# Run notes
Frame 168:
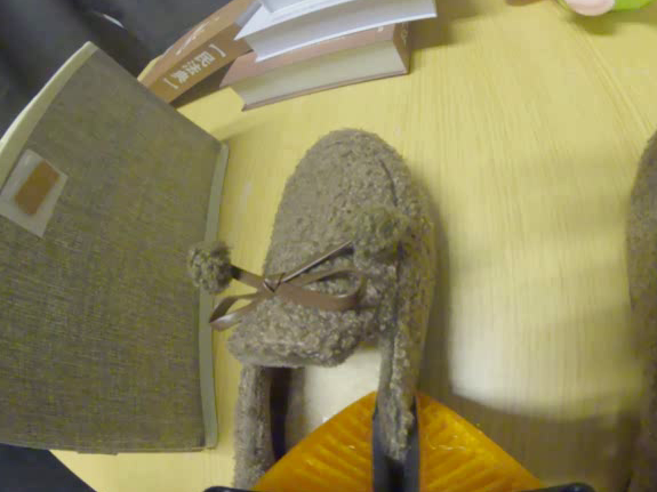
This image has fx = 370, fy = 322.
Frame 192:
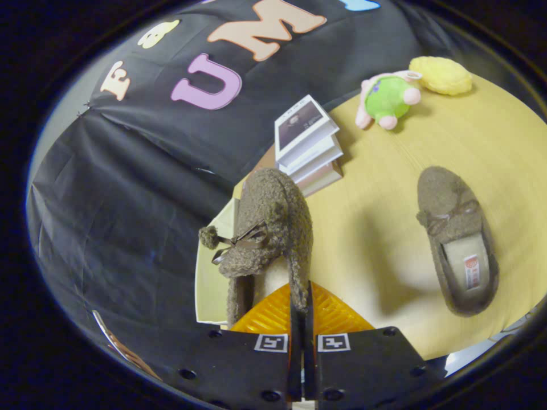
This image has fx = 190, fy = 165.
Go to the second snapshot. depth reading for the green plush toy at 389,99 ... 268 mm
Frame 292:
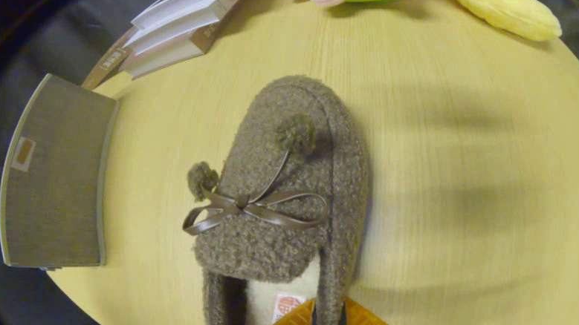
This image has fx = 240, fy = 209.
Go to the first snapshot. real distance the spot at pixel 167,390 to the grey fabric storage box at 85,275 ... 93 mm
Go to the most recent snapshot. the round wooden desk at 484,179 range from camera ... 145 mm
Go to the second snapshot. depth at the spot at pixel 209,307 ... 344 mm
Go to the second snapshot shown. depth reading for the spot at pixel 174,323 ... 570 mm
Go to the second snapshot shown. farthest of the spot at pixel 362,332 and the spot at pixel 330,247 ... the spot at pixel 330,247
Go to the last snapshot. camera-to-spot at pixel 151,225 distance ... 227 mm
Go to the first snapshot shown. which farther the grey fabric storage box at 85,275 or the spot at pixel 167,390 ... the spot at pixel 167,390
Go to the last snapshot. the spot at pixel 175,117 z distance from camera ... 266 mm
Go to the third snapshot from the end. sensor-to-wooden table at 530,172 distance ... 190 mm
